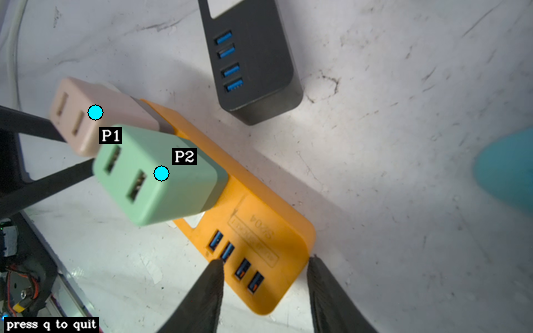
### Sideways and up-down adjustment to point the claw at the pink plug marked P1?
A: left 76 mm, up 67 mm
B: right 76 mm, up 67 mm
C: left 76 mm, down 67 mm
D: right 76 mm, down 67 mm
A: left 76 mm, up 67 mm

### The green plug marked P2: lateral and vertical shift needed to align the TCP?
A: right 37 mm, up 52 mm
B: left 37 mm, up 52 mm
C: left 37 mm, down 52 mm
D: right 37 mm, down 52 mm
B: left 37 mm, up 52 mm

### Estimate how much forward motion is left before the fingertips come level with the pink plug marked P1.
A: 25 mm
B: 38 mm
A: 25 mm

